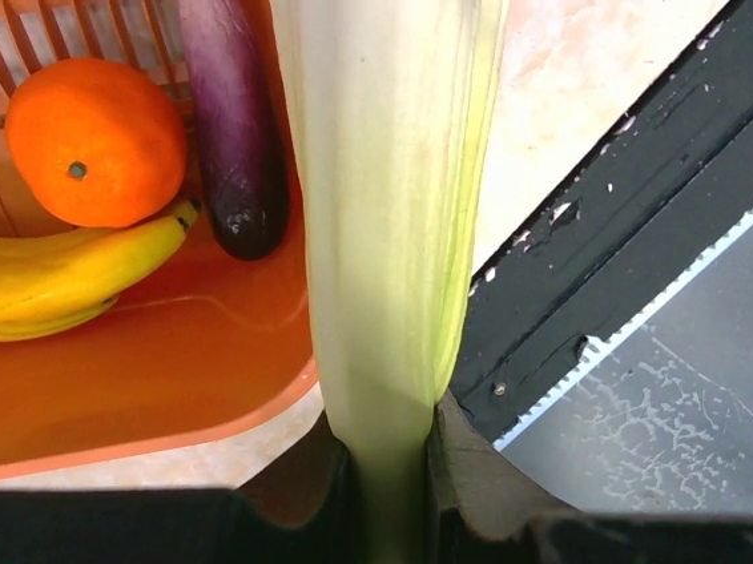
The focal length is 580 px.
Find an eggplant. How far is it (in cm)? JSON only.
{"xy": [234, 120], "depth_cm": 26.8}
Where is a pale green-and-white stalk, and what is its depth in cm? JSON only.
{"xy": [387, 200], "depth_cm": 8.1}
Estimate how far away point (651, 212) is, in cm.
38.6
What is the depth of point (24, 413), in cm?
25.7
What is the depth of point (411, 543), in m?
0.117
